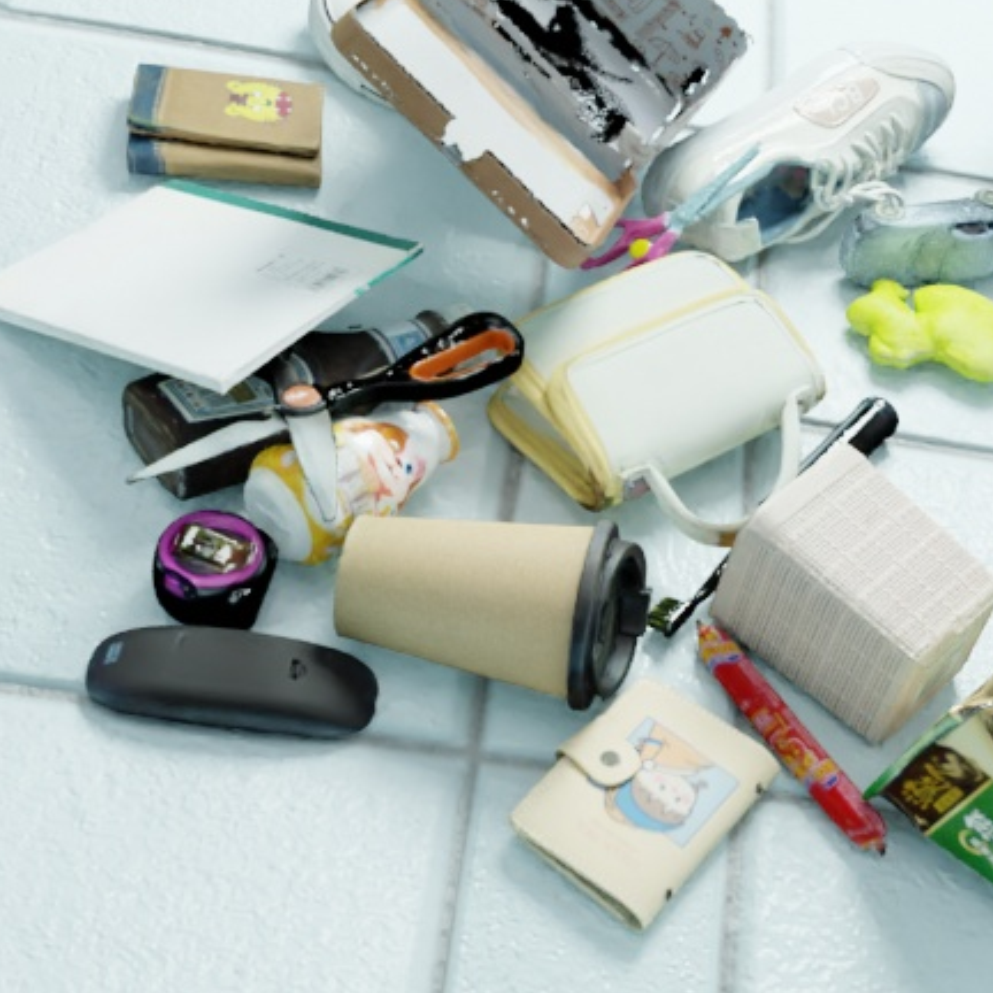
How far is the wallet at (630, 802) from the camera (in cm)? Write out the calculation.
Endpoints: (712, 713), (570, 879)
True size ≈ 10.2 cm
Apparent size = √((712 − 570)² + (879 − 713)²) = 218 px
Focal length ≈ 2110 px
Distance = focal length × true size / apparent size = 2110 × 10.2 / 218 = 98.7 cm
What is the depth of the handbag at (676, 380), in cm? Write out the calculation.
Endpoints: (529, 314), (752, 513)
True size ≈ 16.1 cm
Apparent size = √((752 − 529)² + (513 − 314)²) = 299 px
Distance = focal length × true size / apparent size = 2110 × 16.1 / 299 = 113.6 cm
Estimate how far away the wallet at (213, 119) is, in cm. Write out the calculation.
Endpoints: (127, 118), (321, 137)
True size ≈ 11.6 cm
Apparent size = √((321 − 127)² + (137 − 118)²) = 195 px
Distance = focal length × true size / apparent size = 2110 × 11.6 / 195 = 125.5 cm
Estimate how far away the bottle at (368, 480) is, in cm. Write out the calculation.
Endpoints: (260, 530), (442, 406)
True size ≈ 11.1 cm
Apparent size = √((442 − 260)² + (530 − 406)²) = 220 px
Distance = focal length × true size / apparent size = 2110 × 11.1 / 220 = 106.5 cm
